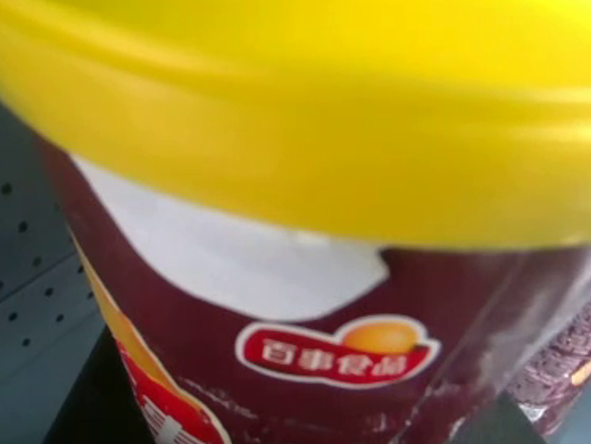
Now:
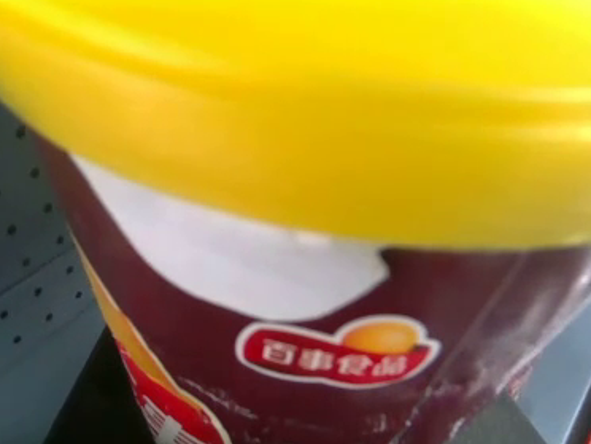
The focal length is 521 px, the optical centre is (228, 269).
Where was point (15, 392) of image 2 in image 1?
[22, 398]
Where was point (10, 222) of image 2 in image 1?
[21, 218]
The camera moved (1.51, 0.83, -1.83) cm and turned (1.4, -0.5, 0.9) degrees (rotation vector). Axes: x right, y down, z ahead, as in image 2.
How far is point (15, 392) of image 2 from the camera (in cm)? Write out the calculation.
In image 1: (22, 398)
Lens distortion: small
With the camera's turn undone = (22, 398) rotated by (-1.4, 0.5, -0.9) degrees = (28, 414)
Disparity in y = 414 - 392 = 22 px
Pixels from centre = 414 - 269 = 145 px
Depth = (focal length · move down - pixels from centre · move ahead) / disparity = (521 · 0.83 - 145 · (-1.83)) / 22 = (432.43 - (-265.35)) / 22 = 697.78 / 22 = 31.7 cm
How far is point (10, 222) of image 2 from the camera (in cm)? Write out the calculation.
In image 1: (21, 218)
Lens distortion: small
With the camera's turn undone = (21, 218) rotated by (-1.4, 0.5, -0.9) degrees = (26, 234)
Disparity in x = 26 - 10 = 16 px
Pixels from centre = 26 - 228 = -202 px
Depth = (focal length · move right - pixels from centre · move ahead) / disparity = (521 · 1.51 - (-202) · (-1.83)) / 16 = (786.71 - 369.66) / 16 = 417.05 / 16 = 26.1 cm
